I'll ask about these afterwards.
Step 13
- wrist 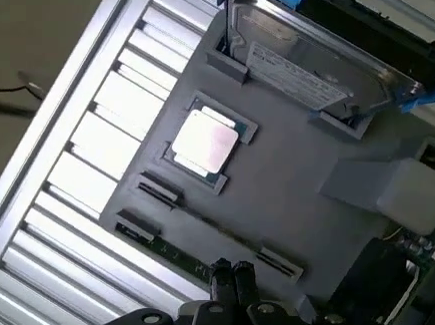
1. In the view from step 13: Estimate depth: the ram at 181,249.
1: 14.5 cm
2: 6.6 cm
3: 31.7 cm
3
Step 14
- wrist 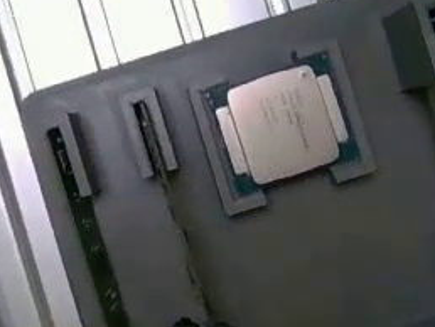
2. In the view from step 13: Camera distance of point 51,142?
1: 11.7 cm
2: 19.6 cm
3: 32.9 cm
3
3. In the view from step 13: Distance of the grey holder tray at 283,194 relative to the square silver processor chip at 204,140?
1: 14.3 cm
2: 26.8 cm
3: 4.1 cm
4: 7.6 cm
4
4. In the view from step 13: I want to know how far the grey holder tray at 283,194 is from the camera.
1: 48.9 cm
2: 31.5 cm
2
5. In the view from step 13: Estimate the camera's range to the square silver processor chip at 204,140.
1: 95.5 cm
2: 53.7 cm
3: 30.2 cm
3
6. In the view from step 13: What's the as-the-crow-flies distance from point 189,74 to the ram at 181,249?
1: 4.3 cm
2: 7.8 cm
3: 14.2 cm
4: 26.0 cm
3
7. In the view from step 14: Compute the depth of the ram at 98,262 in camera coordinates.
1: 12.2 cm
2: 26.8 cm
2
